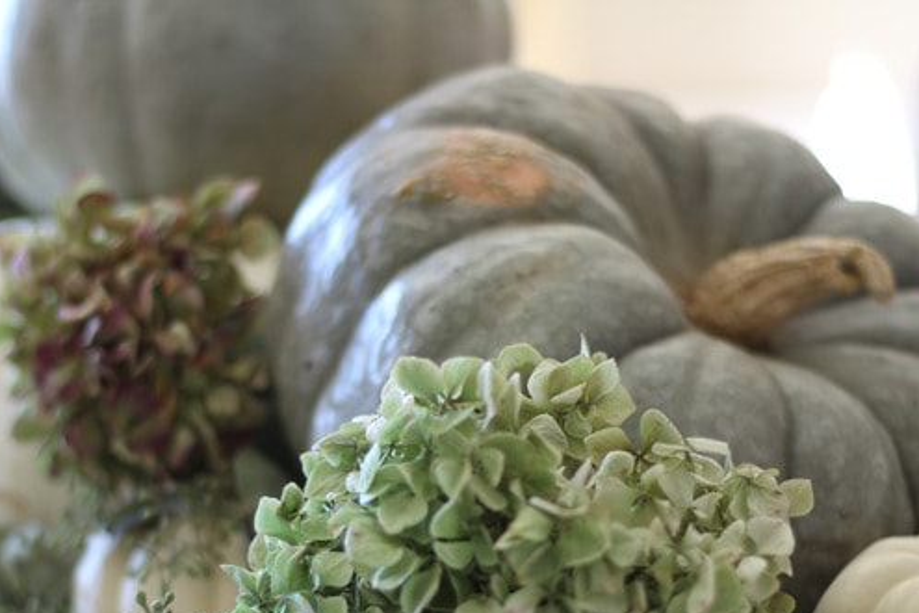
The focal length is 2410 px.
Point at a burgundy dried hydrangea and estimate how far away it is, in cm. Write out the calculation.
Location: (140, 335)
Edges: (117, 495), (155, 201)
Apparent size = √((155 − 117)² + (495 − 201)²) = 296 px
Real size ≈ 12.0 cm
Distance from the camera = focal length × real size / apparent size = 2410 × 12.0 / 296 = 97.7 cm
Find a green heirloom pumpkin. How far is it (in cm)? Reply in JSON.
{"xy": [628, 285], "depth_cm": 87.3}
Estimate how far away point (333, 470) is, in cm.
74.0
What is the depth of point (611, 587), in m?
0.69
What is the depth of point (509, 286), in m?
0.87
